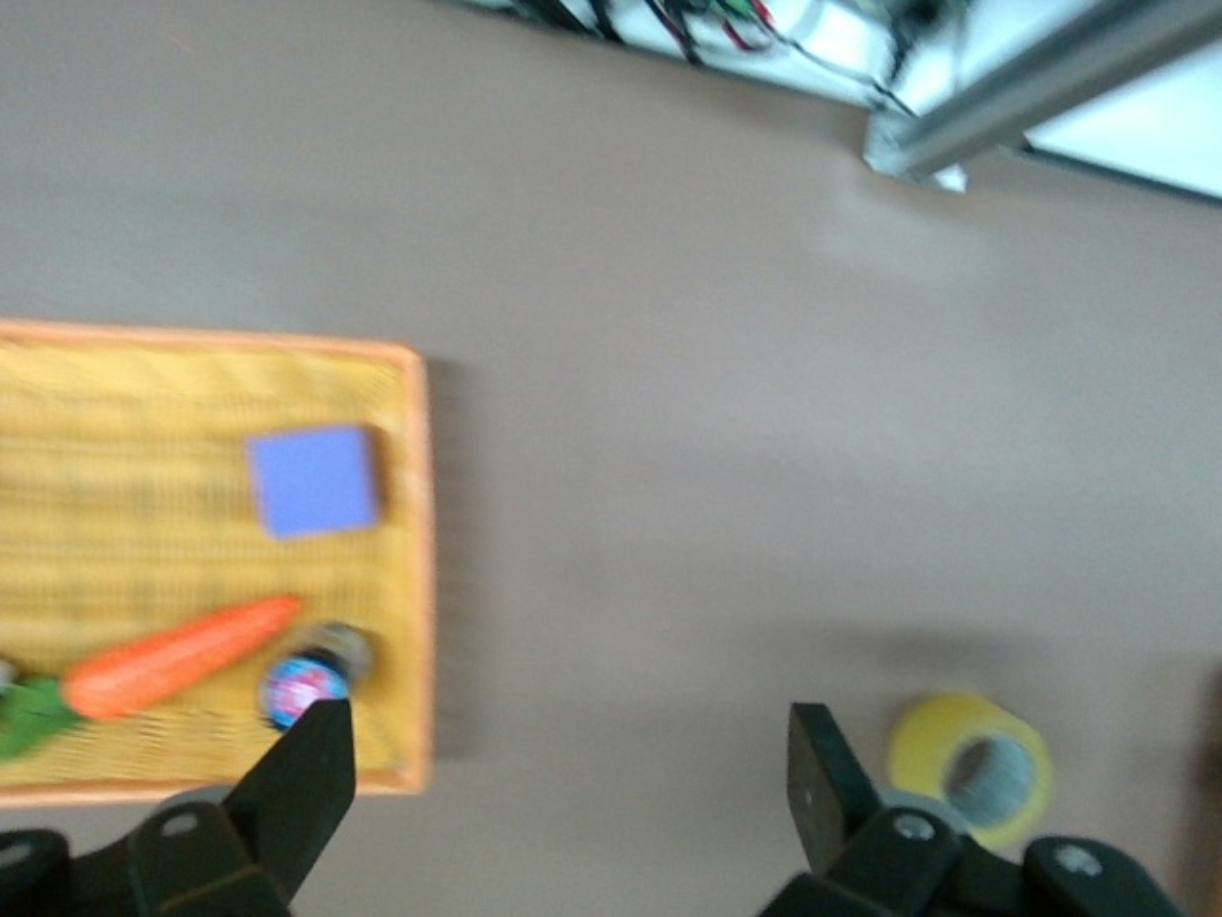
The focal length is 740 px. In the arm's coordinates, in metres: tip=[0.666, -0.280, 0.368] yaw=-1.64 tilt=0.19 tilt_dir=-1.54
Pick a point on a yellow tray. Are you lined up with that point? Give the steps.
Yellow tray: at (134, 535)
Going straight down, the gripper lands at: (503, 521)
Error right in the image ≈ -0.241 m
Error up in the image ≈ 0.001 m
Image right, in the arm's axes = (cos(yaw), sin(yaw)) = (cos(-1.64), sin(-1.64)) = (-0.069, -0.998)
Image up, in the arm's axes = (-sin(yaw), cos(yaw)) = (0.998, -0.069)
Move = error right · image right + error up · image up = -0.241 · (-0.069, -0.998) + 0.001 · (0.998, -0.069) = (0.018, 0.240) m
New position = tip + move = (0.666, -0.280) + (0.018, 0.240) = (0.684, -0.040) m
Length of the move = √(0.018² + 0.240²) = 0.241 m
Lined up (within 0.02 m)? 0.241 ≥ 0.02, so no
